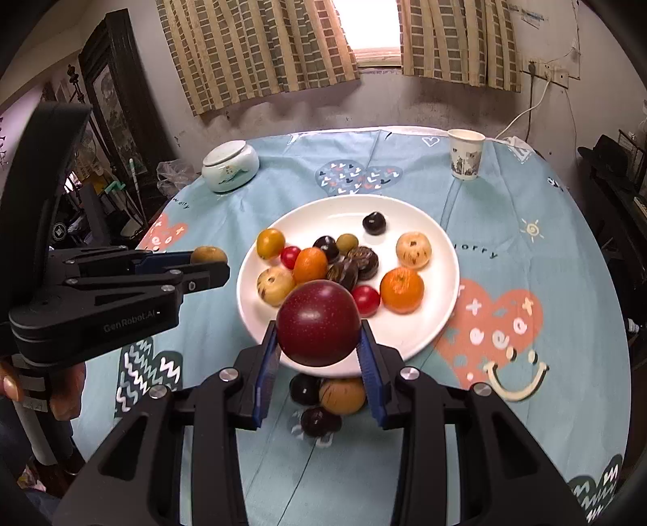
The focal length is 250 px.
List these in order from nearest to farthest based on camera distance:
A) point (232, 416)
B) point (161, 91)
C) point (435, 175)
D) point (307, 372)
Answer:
point (232, 416) < point (307, 372) < point (435, 175) < point (161, 91)

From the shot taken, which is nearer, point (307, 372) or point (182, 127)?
point (307, 372)

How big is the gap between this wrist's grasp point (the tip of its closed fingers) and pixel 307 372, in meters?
0.09

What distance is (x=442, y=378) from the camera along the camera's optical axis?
0.657 feet

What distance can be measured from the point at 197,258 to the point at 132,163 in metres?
1.72

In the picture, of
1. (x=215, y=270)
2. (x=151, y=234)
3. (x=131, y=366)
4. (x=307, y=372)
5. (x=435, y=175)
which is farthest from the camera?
(x=151, y=234)

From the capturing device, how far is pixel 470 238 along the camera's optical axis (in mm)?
295

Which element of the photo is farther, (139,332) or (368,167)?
(368,167)

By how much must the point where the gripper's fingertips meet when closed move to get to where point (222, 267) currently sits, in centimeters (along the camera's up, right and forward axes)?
(3.5, -6.8, 3.2)

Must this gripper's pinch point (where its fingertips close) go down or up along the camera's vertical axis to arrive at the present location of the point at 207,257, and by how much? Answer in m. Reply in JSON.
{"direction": "up", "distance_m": 0.041}

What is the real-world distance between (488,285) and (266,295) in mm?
257

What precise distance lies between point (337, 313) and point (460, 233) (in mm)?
284

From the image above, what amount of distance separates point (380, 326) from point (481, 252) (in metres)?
0.17

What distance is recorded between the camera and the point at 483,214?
314 mm

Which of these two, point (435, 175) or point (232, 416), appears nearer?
point (232, 416)

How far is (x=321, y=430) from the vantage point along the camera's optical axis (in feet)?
0.59

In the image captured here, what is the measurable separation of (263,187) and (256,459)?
1.536 feet

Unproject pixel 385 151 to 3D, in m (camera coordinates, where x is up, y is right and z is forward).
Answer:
(0.241, 0.140, 0.480)

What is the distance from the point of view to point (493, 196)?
0.33 m

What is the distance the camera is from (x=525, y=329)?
0.640 ft

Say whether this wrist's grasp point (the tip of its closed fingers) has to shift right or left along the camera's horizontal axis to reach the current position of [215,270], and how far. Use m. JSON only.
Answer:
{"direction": "left", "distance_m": 0.071}

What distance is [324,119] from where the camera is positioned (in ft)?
3.35

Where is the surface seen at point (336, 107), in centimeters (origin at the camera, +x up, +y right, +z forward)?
(70.7, 7.4, 95.8)

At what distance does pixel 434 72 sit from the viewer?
0.62 m

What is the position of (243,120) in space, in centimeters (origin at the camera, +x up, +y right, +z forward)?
(76.4, -40.5, 111.5)

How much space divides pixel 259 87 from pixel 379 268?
1.01 metres

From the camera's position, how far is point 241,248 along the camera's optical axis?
371 mm
